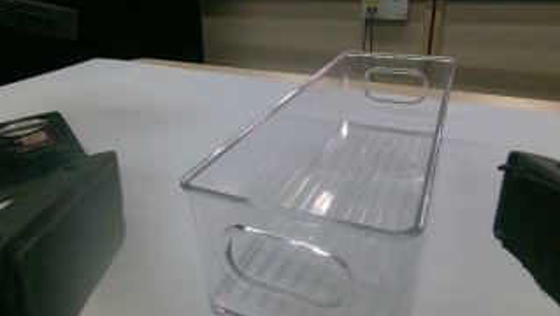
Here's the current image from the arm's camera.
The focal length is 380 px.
* **range to the case at x=25, y=148:** 34.0 cm
* **the point at x=222, y=162 camera range:** 18.9 cm
* **true distance the point at x=557, y=313 to the case at x=25, y=148:** 40.4 cm
* **the point at x=497, y=20 camera depth:** 129.3 cm
* **the point at x=557, y=313 distance from lens:** 18.6 cm
* **farther of the point at x=222, y=150 and the point at x=227, y=41:** the point at x=227, y=41
